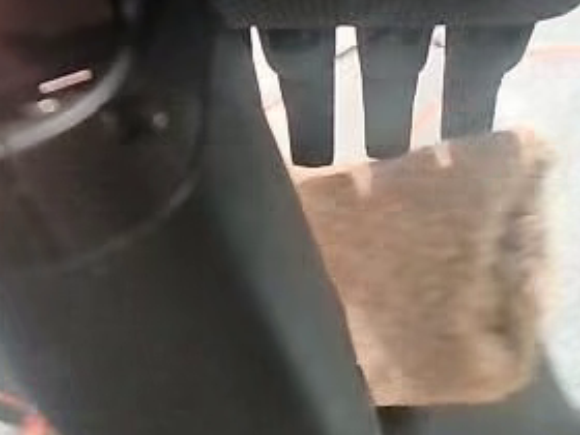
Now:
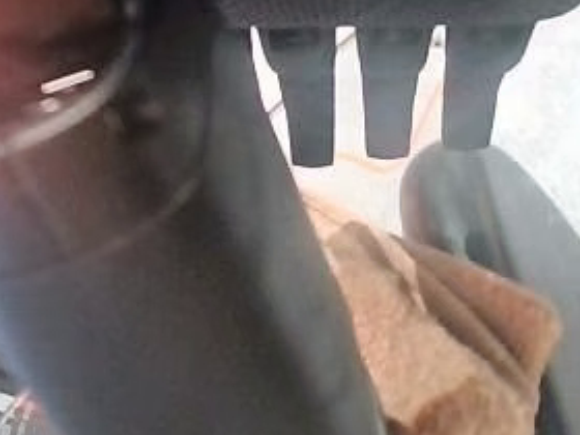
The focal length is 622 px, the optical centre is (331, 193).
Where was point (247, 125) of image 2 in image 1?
on the gripper
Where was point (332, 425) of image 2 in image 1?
on the gripper
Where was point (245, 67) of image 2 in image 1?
on the gripper
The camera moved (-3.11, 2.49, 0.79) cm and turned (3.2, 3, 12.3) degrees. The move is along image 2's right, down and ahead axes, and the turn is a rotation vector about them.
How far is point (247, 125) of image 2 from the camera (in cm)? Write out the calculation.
Same point in image 1: it moves with the camera, so can't triangulate
Estimated depth ≈ 6.4 cm
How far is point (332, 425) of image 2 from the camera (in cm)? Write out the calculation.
Same point in image 1: it moves with the camera, so can't triangulate
Estimated depth ≈ 7.9 cm
